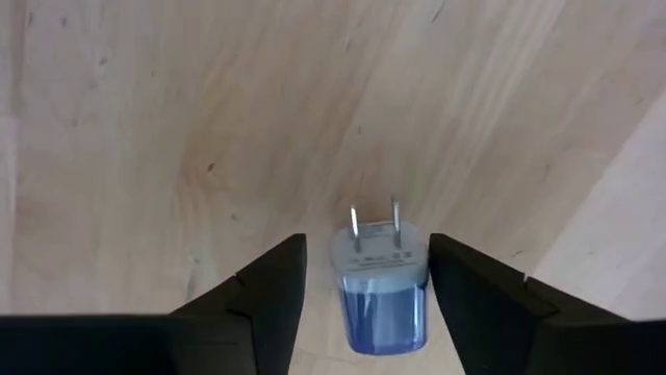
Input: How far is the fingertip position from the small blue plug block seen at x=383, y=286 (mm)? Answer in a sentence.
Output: The distance from the fingertips to the small blue plug block seen at x=383, y=286 is 15 mm.
